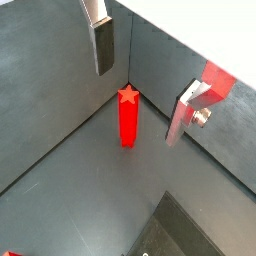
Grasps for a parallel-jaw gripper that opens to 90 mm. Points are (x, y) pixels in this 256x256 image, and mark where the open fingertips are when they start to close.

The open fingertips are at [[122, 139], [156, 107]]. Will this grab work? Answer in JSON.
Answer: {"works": false, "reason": "slips"}

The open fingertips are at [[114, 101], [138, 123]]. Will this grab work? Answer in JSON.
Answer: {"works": true}

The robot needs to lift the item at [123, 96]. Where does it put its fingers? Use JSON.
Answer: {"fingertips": [[112, 110], [144, 111]]}

